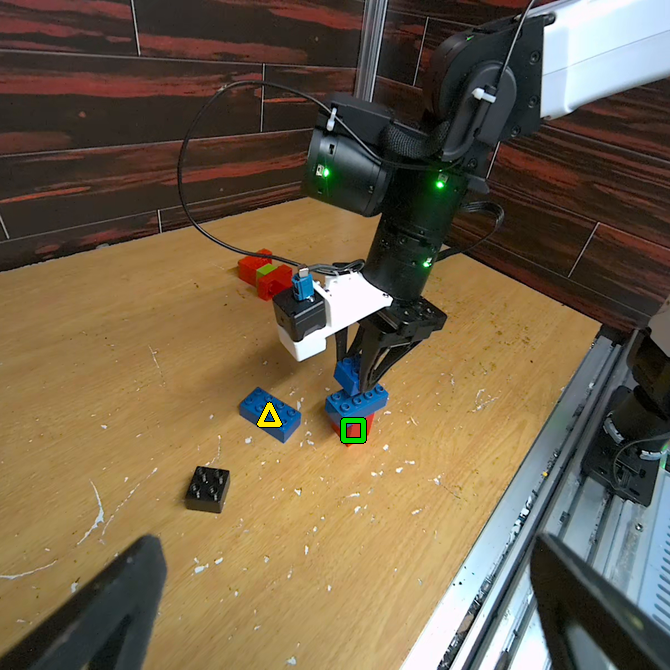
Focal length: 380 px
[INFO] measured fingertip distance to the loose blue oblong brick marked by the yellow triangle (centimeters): 32.7
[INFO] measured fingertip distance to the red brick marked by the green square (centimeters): 31.5
